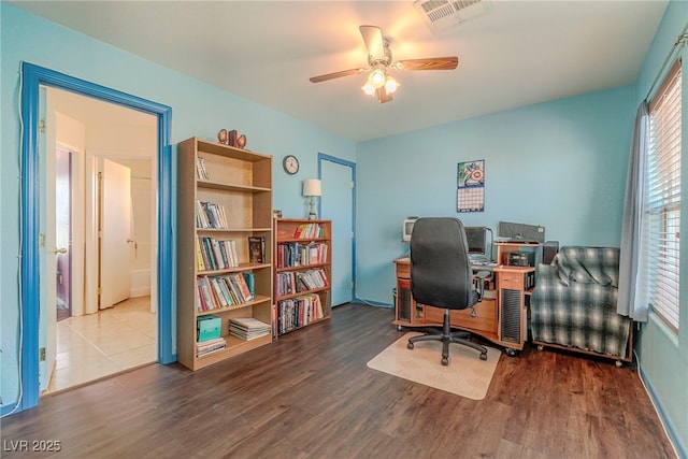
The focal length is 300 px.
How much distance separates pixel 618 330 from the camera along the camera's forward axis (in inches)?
92.0

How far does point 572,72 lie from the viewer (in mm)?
2502

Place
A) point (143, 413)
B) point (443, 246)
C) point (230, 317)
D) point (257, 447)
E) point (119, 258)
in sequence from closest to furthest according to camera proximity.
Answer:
point (257, 447), point (143, 413), point (443, 246), point (230, 317), point (119, 258)

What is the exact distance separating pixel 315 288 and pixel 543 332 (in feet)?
7.41

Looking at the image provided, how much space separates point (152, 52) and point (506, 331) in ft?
12.0

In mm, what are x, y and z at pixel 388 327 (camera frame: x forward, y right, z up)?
(3330, 497, -1090)

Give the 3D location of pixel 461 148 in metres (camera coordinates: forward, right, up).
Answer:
(3.62, 1.42, 0.98)

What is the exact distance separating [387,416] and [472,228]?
2150 millimetres

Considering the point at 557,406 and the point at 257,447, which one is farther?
the point at 557,406

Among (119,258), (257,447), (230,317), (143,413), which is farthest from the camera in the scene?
(119,258)

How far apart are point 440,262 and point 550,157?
1.79 m

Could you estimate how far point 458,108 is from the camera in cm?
323

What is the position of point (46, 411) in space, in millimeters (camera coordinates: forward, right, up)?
(1776, -1766, -1079)

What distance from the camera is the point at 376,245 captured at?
14.2 ft

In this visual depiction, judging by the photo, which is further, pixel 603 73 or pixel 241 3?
pixel 603 73

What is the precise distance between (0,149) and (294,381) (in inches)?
89.9

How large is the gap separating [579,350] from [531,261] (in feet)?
2.73

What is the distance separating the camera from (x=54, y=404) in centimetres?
184

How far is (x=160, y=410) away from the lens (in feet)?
5.92

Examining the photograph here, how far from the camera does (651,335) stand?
198 cm

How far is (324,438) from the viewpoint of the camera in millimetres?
1571

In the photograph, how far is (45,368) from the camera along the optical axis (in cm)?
200

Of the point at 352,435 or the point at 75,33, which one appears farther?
the point at 75,33
